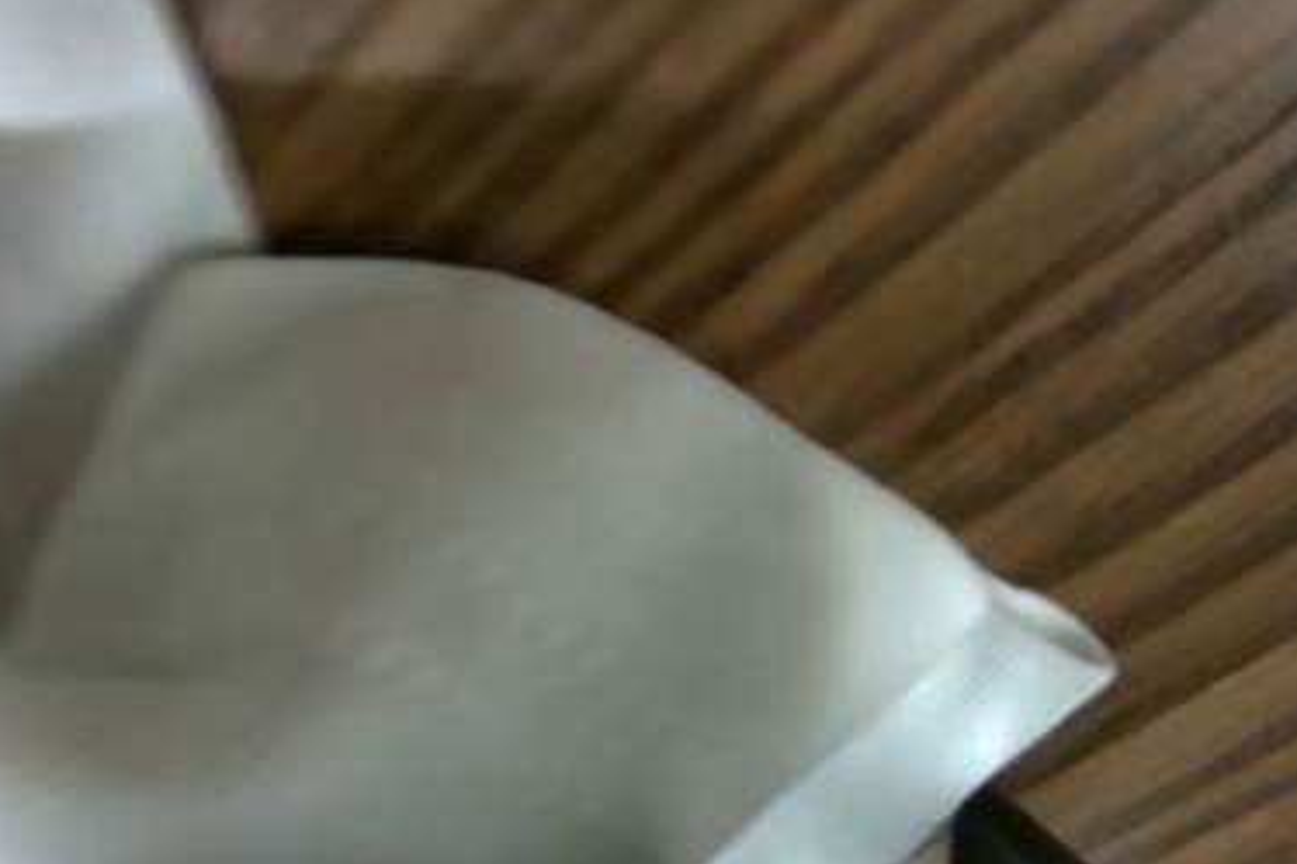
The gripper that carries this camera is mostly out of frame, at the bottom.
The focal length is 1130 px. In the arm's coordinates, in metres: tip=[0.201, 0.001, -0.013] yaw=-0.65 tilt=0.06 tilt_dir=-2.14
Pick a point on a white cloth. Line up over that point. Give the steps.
White cloth: pixel (431, 671)
Going straight down, the gripper lands at: (729, 850)
Offset right in the picture ≈ -0.020 m
Offset up in the picture ≈ 0.025 m
Picture right, in the arm's axes = (cos(yaw), sin(yaw)) = (cos(-0.65), sin(-0.65)) = (0.796, -0.605)
Picture up, in the arm's axes = (-sin(yaw), cos(yaw)) = (0.605, 0.796)
Move = offset right × picture right + offset up × picture up = -0.020 × (0.796, -0.605) + 0.025 × (0.605, 0.796) = (-0.001, 0.032) m
Target = tip + move = (0.201, 0.001) + (-0.001, 0.032) = (0.200, 0.033) m
Length of the move = √((-0.001)² + 0.032²) = 0.032 m
Lined up before moving (within 0.02 m)? 0.032 ≥ 0.02, so no
